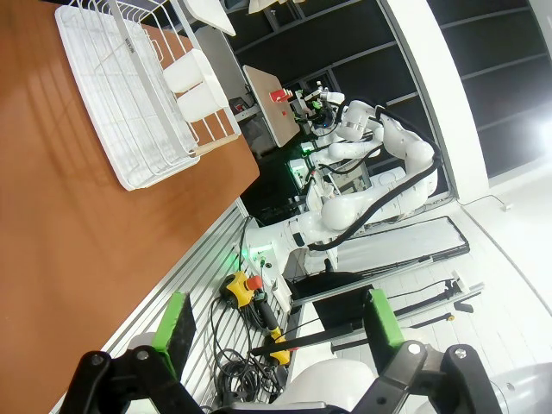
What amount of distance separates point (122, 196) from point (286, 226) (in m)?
0.639

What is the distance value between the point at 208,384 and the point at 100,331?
1.117ft

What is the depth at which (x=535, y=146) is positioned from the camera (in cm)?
383.5

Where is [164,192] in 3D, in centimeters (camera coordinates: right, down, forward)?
(-22.2, -3.8, 60.3)

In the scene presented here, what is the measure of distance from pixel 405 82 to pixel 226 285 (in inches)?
169.30

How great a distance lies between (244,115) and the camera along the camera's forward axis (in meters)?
2.068

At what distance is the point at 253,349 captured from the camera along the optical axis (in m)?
0.796

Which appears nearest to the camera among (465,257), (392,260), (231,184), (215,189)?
(215,189)

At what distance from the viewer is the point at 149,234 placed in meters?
0.523

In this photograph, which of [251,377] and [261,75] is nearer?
[251,377]

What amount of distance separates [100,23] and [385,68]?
4323mm

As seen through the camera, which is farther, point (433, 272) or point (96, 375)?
point (433, 272)

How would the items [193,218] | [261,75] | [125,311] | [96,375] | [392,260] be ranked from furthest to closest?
1. [392,260]
2. [261,75]
3. [193,218]
4. [125,311]
5. [96,375]

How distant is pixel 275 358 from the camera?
880 millimetres

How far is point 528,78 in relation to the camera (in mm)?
3463

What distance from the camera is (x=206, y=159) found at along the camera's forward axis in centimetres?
82.7

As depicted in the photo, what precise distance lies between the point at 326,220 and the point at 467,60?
4397 mm

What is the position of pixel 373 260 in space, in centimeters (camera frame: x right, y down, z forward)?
(128.0, 62.3, 389.1)

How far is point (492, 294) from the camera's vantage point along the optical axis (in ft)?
8.294

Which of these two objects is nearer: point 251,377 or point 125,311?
point 125,311

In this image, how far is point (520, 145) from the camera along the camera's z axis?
12.778 ft

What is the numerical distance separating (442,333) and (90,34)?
316.6cm

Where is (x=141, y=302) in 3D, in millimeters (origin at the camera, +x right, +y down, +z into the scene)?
(-208, 141, 444)
